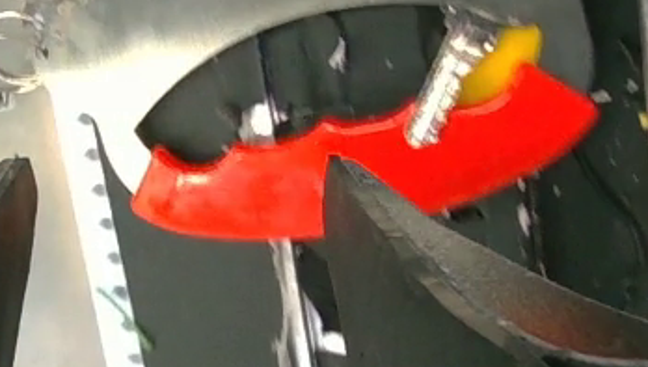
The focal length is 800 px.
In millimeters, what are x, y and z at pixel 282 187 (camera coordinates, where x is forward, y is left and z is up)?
(208, 11, -1)

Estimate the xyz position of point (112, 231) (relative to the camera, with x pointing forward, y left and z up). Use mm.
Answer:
(235, 63, -14)

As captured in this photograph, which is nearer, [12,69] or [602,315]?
[602,315]

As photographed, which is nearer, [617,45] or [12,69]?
[617,45]

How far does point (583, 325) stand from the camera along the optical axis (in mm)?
81

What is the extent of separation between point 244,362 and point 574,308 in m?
0.16

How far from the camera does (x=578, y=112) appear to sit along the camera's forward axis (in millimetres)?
190

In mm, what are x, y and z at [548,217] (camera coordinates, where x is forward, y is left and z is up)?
(208, -53, -7)

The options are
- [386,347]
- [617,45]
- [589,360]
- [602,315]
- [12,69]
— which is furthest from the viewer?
[12,69]

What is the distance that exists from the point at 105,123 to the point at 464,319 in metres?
0.15

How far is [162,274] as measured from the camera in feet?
0.77

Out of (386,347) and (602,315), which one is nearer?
(602,315)

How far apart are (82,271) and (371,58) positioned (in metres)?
0.11

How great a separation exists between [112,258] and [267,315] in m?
0.05

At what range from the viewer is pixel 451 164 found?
19.7 centimetres

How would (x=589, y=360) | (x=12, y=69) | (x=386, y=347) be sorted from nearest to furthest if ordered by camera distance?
1. (x=589, y=360)
2. (x=386, y=347)
3. (x=12, y=69)

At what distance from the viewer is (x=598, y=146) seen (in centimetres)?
20.0

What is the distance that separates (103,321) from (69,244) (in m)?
0.03

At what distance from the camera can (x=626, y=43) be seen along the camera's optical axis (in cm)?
19.0

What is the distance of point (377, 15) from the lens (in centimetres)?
20.0

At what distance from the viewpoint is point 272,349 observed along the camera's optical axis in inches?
9.24

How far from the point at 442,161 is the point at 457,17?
0.111ft

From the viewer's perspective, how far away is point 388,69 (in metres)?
0.20
